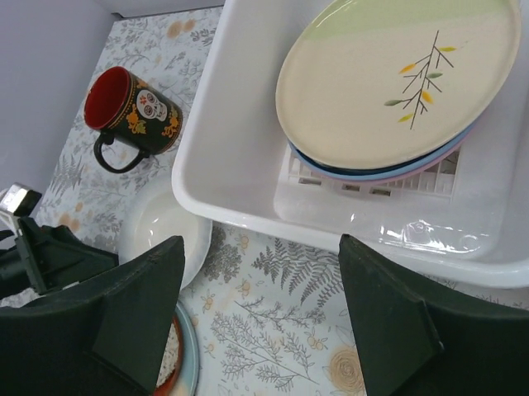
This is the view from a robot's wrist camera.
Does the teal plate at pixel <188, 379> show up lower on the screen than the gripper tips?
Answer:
Yes.
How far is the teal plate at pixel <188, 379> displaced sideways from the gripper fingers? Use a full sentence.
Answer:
Lining my fingers up with the teal plate at pixel <188, 379> takes a sideways move of 97 mm left.
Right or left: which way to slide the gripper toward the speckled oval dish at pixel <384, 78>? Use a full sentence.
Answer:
In this image, the speckled oval dish at pixel <384, 78> sits on the gripper's right.
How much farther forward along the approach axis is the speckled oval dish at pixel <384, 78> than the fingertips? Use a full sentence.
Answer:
Measured along the approach axis, the fingertips are short of the speckled oval dish at pixel <384, 78> by 191 mm.
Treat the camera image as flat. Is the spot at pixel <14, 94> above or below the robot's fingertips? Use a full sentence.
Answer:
The spot at pixel <14, 94> appears above the robot's fingertips in the camera image.
